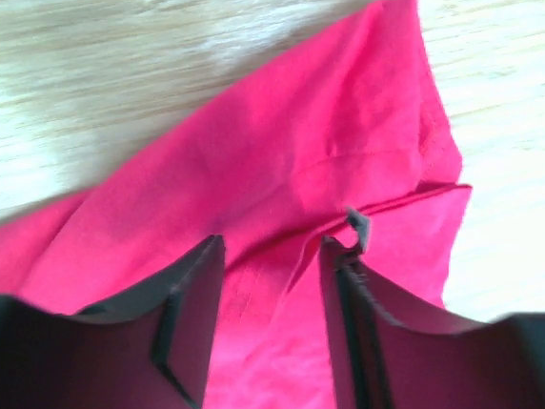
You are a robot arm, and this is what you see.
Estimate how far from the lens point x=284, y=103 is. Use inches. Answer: 6 inches.
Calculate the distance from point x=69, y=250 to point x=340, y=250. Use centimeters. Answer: 10 centimeters.
